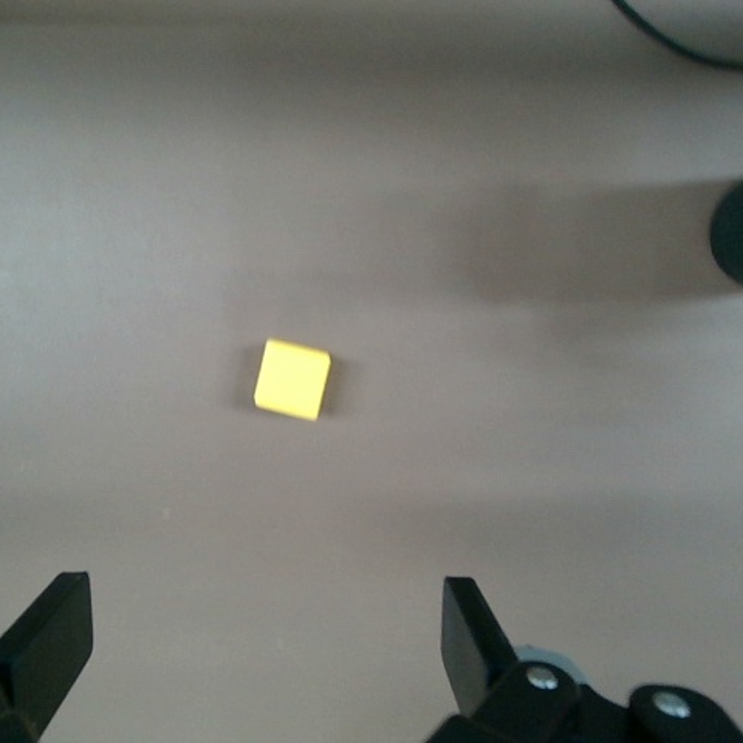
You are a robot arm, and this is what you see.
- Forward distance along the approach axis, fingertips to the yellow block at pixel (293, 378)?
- 299 mm
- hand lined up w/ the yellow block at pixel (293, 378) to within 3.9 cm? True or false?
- True
